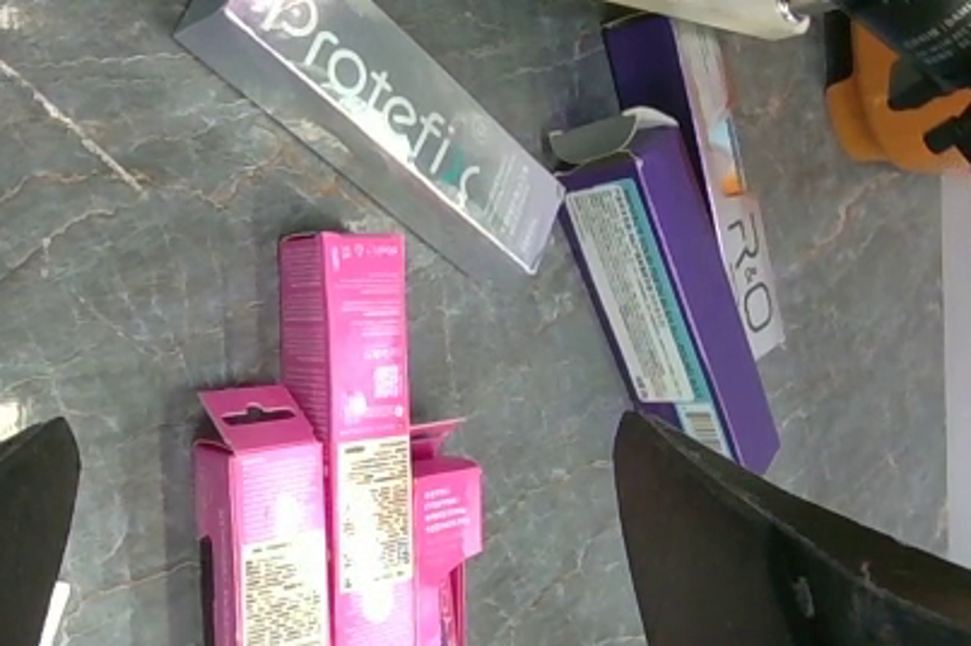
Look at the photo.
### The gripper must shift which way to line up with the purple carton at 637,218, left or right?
Right

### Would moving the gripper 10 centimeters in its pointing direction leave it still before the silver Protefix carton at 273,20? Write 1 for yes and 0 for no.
1

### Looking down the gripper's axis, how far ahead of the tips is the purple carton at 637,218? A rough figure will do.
Approximately 23 centimeters

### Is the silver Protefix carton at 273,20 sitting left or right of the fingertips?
Left

